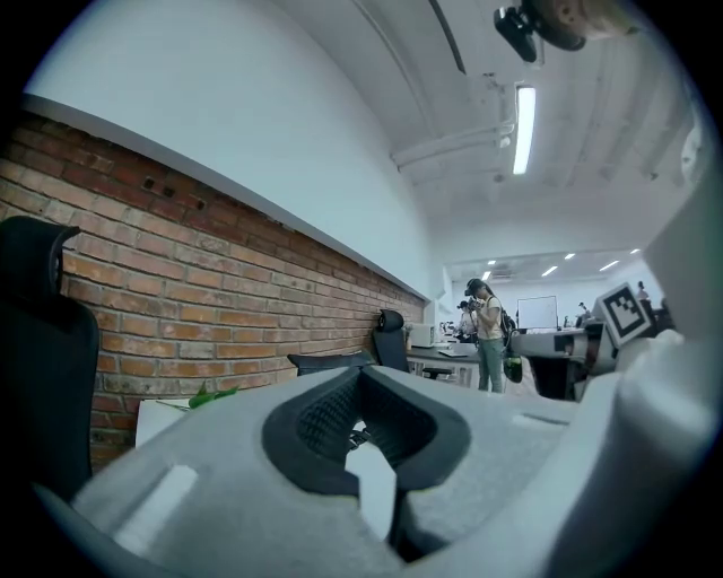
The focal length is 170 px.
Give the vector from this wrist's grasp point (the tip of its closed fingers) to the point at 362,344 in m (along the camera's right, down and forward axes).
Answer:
(0.000, 0.355, 1.044)

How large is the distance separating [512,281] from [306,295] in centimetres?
601.5

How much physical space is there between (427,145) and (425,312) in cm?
237.8

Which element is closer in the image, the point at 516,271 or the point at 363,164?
the point at 363,164

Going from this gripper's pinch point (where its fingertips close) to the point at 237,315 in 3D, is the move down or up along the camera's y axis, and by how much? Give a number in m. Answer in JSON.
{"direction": "down", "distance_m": 0.047}

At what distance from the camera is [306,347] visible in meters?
0.759

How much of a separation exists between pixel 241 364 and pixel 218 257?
37.6 cm

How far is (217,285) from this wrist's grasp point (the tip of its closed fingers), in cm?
59.5

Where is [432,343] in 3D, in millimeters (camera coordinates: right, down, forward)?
(803, 646, 1787)

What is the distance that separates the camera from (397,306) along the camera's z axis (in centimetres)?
174.0

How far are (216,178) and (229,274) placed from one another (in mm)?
311

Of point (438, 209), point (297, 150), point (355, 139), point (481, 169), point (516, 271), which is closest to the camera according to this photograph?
point (297, 150)

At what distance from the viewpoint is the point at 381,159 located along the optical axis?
4.368 feet

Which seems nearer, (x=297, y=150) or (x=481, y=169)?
(x=297, y=150)

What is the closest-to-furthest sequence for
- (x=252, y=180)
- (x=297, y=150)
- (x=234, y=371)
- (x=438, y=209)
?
(x=252, y=180) → (x=234, y=371) → (x=297, y=150) → (x=438, y=209)

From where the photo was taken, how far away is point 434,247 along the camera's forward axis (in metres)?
2.929

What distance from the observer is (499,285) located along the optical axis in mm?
4436

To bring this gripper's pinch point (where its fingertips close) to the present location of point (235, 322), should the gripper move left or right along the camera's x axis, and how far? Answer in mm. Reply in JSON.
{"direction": "left", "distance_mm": 440}

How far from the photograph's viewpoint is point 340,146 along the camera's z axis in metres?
0.837

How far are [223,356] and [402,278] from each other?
4.564 ft

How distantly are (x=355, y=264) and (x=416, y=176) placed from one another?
1913mm

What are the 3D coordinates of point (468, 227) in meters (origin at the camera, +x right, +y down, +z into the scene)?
(1.916, -1.060, 2.661)

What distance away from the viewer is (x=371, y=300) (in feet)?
4.256

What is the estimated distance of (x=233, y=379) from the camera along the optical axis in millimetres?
467

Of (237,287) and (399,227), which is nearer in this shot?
(237,287)

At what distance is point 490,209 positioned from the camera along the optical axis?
8.130 feet

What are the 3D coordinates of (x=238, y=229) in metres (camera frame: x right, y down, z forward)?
(-0.441, -0.207, 0.524)
